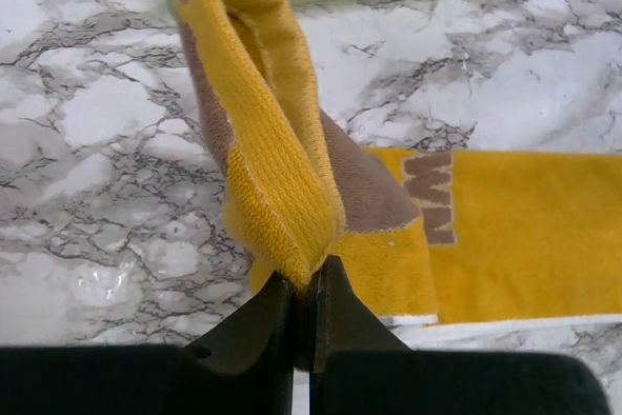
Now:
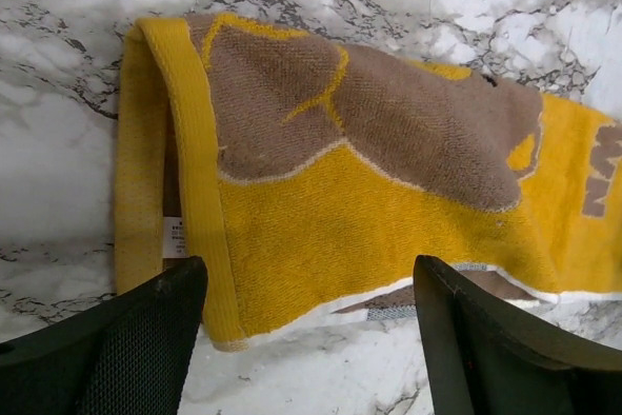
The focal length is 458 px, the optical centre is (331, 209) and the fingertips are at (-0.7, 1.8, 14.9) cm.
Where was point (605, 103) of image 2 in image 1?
[498, 147]
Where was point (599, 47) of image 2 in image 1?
[467, 108]
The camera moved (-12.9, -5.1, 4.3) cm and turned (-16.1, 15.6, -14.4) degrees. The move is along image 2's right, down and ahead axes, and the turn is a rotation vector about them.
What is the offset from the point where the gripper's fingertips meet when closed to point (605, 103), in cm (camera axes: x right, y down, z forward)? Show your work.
Match in image 1: (498, 147)
Lens distortion: small
With the camera's turn undone = (498, 147) rotated by (16.1, -15.6, 14.4) degrees = (400, 46)
Shift in x = 400 - 605 = -205 px
Pixels from centre = 400 - 331 = 69 px
Depth = (focal length * move right - pixels from centre * move ahead) / shift = (458 * (-12.9) - 69 * 4.3) / (-205) = (-5908.2 - 296.7) / (-205) = -6204.9 / (-205) = 30.3 cm
Right of the camera ~ 18.4 cm
Down from the camera ~ -7.0 cm
Offset = (right, down, depth) - fingertips = (18.4, -7.0, 30.3) - (-0.7, 1.8, 14.9) = (19.1, -8.8, 15.4) cm
Is that point where the fingertips would close? no
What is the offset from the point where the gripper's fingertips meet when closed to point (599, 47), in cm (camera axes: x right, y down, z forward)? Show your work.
Match in image 1: (467, 108)
Lens distortion: small
With the camera's turn undone = (467, 108) rotated by (16.1, -15.6, 14.4) degrees = (384, -5)
Shift in x = 384 - 599 = -215 px
Pixels from centre = 384 - 331 = 53 px
Depth = (focal length * move right - pixels from centre * move ahead) / shift = (458 * (-12.9) - 53 * 4.3) / (-215) = (-5908.2 - 227.9) / (-215) = -6136.1 / (-215) = 28.5 cm
Right of the camera ~ 16.8 cm
Down from the camera ~ -10.2 cm
Offset = (right, down, depth) - fingertips = (16.8, -10.2, 28.5) - (-0.7, 1.8, 14.9) = (17.5, -12.0, 13.6) cm
Is that point where the fingertips would close? no
